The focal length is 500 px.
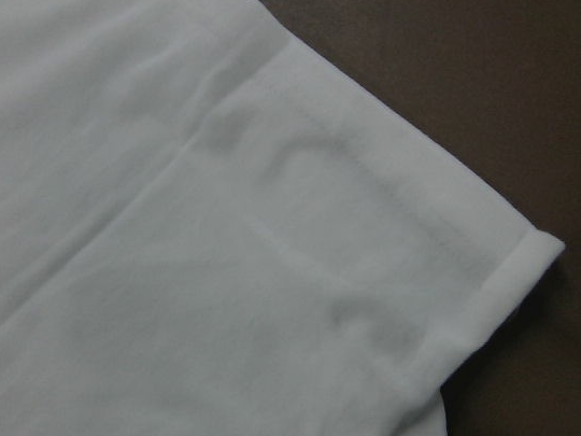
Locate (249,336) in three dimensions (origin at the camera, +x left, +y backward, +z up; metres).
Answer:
(0.015, -0.175, -0.042)

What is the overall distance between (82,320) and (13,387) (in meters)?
0.037

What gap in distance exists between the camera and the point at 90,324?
0.190 m

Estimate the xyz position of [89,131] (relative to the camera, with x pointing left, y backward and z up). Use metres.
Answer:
(0.083, -0.206, 0.036)

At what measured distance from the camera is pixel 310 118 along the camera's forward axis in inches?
7.29

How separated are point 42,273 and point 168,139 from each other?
2.89 inches

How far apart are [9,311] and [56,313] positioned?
22 mm

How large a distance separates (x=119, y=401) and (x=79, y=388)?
0.018 m

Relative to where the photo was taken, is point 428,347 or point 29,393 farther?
point 29,393

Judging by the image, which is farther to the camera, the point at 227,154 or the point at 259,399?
the point at 227,154

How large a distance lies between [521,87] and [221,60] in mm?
111

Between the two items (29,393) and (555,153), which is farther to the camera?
(29,393)

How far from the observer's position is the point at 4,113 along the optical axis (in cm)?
21.7

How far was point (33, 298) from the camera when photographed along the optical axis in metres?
0.197

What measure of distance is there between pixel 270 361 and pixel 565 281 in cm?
10.0

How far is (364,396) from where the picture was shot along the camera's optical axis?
160mm

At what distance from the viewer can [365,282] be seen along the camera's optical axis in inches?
6.64

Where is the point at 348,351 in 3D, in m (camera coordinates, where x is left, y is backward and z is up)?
(-0.019, -0.165, -0.044)

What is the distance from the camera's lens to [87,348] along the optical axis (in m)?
0.188

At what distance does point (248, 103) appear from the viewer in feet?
0.627

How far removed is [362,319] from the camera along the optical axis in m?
0.166
